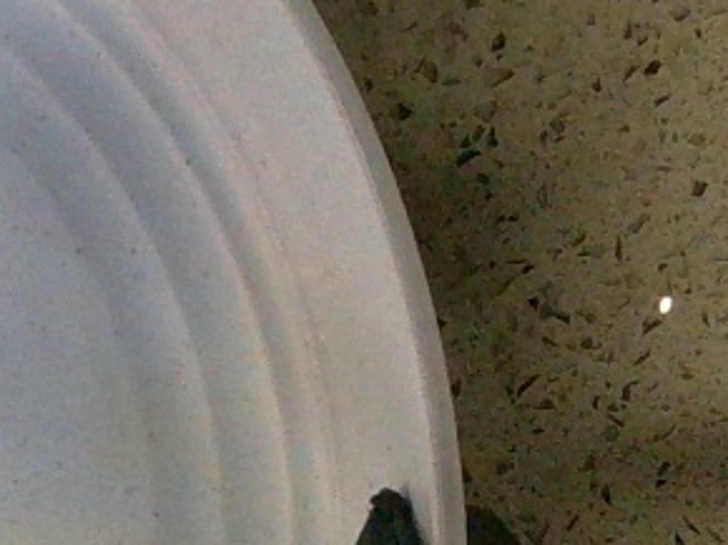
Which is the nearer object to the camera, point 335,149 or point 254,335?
point 335,149

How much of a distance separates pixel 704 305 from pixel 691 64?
0.03 meters

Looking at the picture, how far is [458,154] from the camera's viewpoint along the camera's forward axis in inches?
4.65

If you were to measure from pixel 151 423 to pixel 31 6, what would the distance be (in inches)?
1.99

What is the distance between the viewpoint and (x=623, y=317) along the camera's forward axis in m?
0.12

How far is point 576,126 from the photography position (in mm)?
118

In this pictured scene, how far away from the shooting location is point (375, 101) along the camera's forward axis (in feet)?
0.39

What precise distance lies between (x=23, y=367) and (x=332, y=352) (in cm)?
3.7

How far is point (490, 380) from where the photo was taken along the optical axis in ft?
0.38

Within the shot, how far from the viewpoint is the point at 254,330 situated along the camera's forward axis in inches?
4.46

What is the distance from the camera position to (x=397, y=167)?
0.12 metres

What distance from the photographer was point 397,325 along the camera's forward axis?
89 millimetres

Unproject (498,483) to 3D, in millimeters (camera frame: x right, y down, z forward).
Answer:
(16, 25, 116)

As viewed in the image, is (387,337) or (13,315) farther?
(13,315)

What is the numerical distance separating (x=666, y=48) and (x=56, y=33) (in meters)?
0.07

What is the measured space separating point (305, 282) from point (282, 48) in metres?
0.03

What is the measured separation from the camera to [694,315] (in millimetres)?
116

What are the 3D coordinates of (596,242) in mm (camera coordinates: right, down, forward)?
(27, -3, 117)

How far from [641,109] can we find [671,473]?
4.2 centimetres

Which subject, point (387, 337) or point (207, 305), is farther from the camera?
point (207, 305)

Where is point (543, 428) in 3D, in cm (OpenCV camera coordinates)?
(2.1, 1.8, 11.6)
